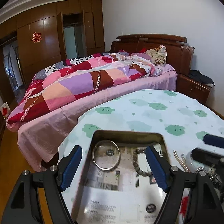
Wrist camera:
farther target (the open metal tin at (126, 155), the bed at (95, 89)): the bed
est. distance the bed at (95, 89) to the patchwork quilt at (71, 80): 7.9 inches
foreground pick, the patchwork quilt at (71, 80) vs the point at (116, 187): the point at (116, 187)
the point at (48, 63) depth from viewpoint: 92.0 inches
